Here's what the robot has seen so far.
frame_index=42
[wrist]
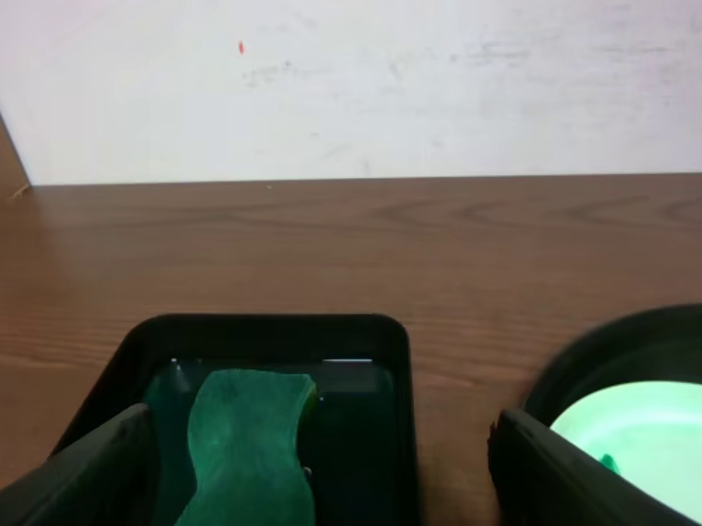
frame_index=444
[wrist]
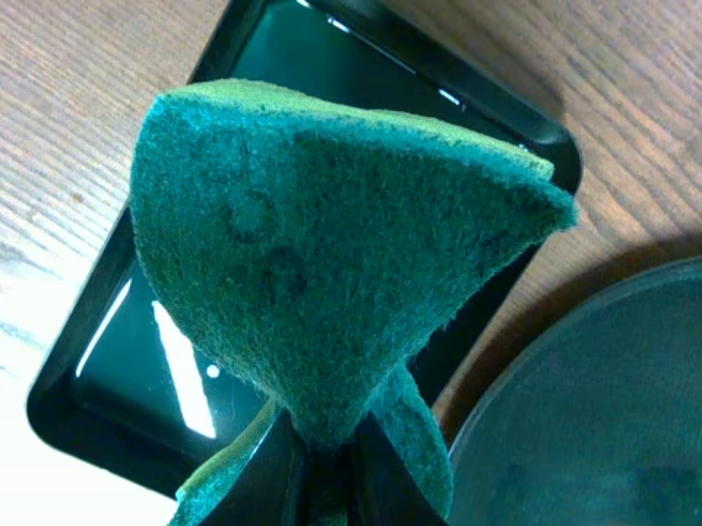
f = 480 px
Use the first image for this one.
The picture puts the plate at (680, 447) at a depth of 26.7 centimeters.
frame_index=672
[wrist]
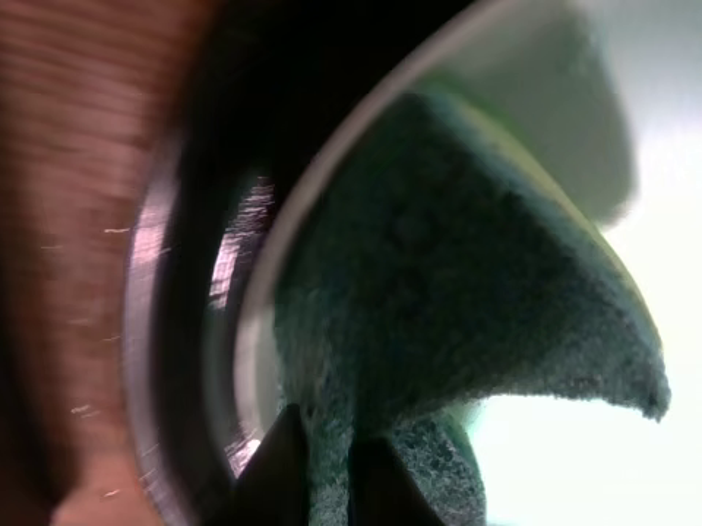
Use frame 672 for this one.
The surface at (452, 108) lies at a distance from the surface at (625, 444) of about 11.9 centimeters.
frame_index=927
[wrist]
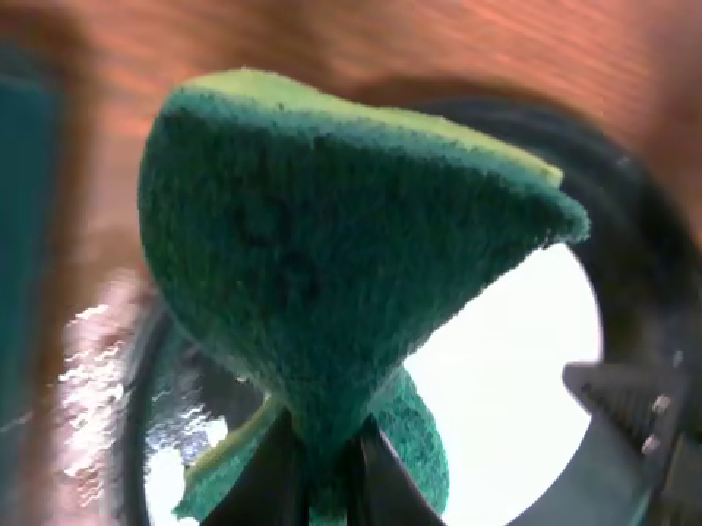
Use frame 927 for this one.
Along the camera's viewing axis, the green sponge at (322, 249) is 7.2 centimeters out.
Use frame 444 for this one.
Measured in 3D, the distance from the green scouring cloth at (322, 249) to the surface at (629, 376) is 31.1 centimeters.
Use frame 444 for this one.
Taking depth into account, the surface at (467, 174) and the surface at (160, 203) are 5.0 centimeters apart.
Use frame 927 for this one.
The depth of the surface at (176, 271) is 7.9 centimeters.
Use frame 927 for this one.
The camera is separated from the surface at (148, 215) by 7.8 centimeters.
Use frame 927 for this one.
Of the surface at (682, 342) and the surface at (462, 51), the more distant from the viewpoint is the surface at (682, 342).
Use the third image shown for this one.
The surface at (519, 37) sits 8.7 centimeters from the camera.
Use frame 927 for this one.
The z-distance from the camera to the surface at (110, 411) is 22.1 centimeters.
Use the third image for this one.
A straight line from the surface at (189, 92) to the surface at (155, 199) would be 2.2 centimeters long.
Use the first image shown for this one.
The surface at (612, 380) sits 31.2 centimeters from the camera.
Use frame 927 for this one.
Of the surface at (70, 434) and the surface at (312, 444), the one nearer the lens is the surface at (312, 444).
